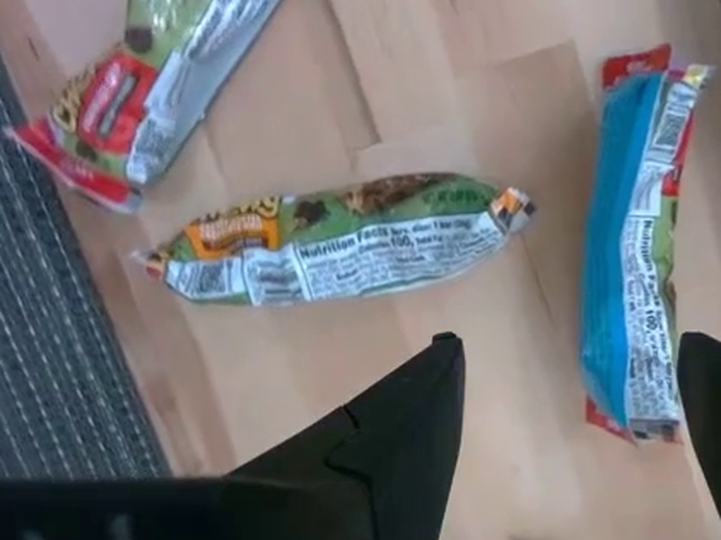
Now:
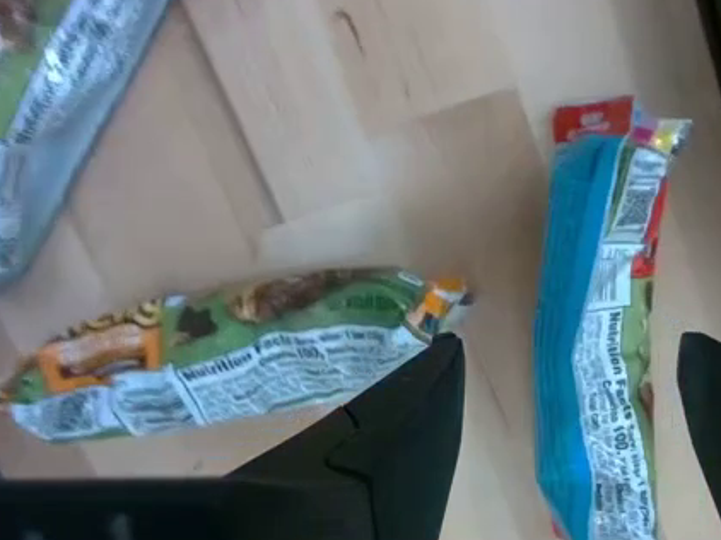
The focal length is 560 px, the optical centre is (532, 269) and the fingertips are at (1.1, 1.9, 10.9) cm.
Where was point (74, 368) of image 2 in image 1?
[211, 243]
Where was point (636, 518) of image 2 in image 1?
[662, 385]
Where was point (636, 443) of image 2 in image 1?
[663, 325]
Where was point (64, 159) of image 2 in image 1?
[212, 79]
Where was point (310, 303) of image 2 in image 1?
[408, 196]
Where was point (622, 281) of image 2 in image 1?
[655, 195]
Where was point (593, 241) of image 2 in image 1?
[637, 155]
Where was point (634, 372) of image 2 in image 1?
[661, 272]
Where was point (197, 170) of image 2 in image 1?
[313, 94]
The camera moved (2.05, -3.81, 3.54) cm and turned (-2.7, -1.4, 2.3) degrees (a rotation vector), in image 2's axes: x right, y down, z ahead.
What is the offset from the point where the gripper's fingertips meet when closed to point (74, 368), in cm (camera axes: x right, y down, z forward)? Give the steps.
Match in image 1: (211, 243)
Lens distortion: small
Without the rotation = (211, 243) rotated by (2.7, 1.4, -2.3) degrees = (227, 230)
Disparity in x = 227 - 74 = 153 px
Pixels from centre = 227 - 532 = -305 px
Depth = (focal length * move right - pixels from centre * move ahead) / disparity = (560 * 2.05 - (-305) * 3.54) / 153 = (1148 - (-1079.7)) / 153 = 2227.7 / 153 = 14.6 cm
Right of the camera ~ -12.1 cm
Down from the camera ~ 2.6 cm
Offset = (right, down, depth) - fingertips = (-12.1, 2.6, 14.6) - (1.1, 1.9, 10.9) = (-13.2, 0.7, 3.7) cm
Between the fingers? no
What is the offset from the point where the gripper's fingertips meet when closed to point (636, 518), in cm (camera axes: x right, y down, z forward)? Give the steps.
Match in image 1: (662, 385)
Lens distortion: small
Without the rotation = (662, 385) rotated by (2.7, 1.4, -2.3) degrees = (679, 353)
Disparity in y = 353 - 518 = -165 px
Pixels from centre = 353 - 269 = 84 px
Depth = (focal length * move down - pixels from centre * move ahead) / disparity = (560 * (-3.81) - 84 * 3.54) / (-165) = (-2133.6 - 297.36) / (-165) = -2430.96 / (-165) = 14.7 cm
Right of the camera = (x - centre x) * depth / focal length = (636 - 532) * 14.7 / 560 = 2.7 cm
Down from the camera = (y - centre y) * depth / focal length = (518 - 269) * 14.7 / 560 = 6.5 cm
Offset = (right, down, depth) - fingertips = (2.7, 6.5, 14.7) - (1.1, 1.9, 10.9) = (1.6, 4.6, 3.8) cm
Between the fingers? no
